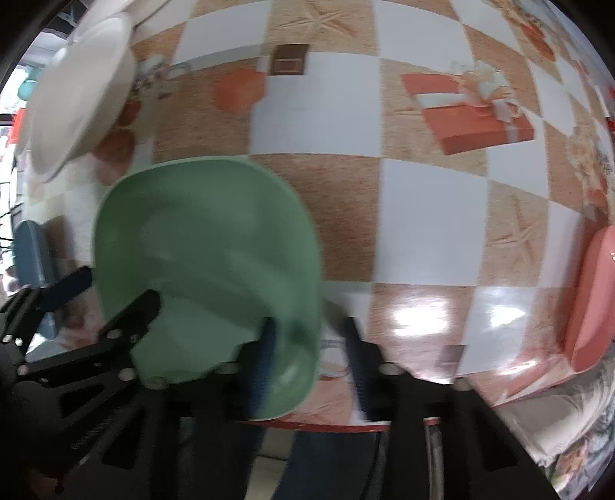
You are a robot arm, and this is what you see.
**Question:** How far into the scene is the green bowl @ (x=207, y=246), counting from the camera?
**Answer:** About 10.9 cm

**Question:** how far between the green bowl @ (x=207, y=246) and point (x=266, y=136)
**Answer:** About 6.3 cm

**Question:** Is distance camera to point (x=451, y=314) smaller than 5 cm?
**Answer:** No

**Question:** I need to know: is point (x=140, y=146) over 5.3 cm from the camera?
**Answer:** Yes

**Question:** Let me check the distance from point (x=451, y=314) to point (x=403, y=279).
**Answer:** About 3.8 cm

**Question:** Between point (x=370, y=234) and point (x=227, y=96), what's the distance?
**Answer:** About 11.1 cm

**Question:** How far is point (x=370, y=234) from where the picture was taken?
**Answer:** About 11.0 cm

